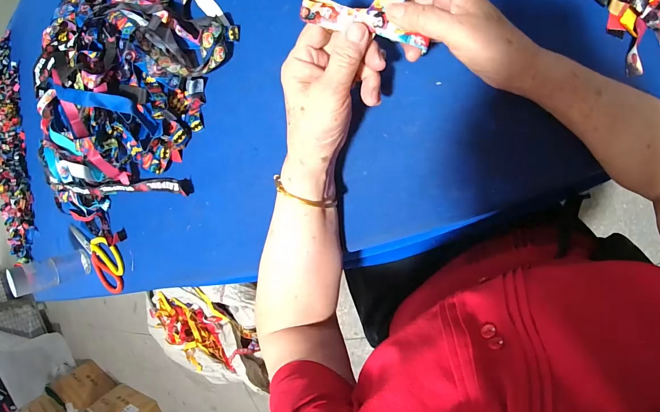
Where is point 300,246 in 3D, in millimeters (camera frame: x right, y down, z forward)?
(-29, 41, 344)

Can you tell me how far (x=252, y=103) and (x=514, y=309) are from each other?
350mm

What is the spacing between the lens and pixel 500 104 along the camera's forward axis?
0.287 m

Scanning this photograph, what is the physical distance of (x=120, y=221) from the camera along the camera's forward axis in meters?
0.539

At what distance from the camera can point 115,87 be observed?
1.320 ft

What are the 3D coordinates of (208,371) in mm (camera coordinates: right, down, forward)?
(-528, 725, 1325)

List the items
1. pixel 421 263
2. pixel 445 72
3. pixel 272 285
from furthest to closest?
pixel 421 263 > pixel 272 285 > pixel 445 72

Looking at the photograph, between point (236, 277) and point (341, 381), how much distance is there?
0.709 feet

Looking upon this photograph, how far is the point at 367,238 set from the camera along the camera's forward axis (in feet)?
1.268

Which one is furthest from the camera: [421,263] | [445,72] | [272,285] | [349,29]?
[421,263]

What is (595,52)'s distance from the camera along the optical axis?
0.821ft

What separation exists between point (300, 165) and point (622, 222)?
110.0 centimetres

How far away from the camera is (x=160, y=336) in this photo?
1296 millimetres

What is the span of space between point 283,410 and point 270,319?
11.0cm

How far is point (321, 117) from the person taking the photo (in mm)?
277

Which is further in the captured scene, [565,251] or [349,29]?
[565,251]

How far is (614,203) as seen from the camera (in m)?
0.837

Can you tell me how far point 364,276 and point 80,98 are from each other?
476 millimetres

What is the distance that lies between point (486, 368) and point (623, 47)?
1.095ft

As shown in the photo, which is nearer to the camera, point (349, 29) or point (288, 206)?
point (349, 29)

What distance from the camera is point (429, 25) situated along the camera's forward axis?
0.732 ft

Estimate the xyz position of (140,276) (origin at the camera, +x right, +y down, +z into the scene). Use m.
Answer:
(-0.336, 0.134, 0.548)
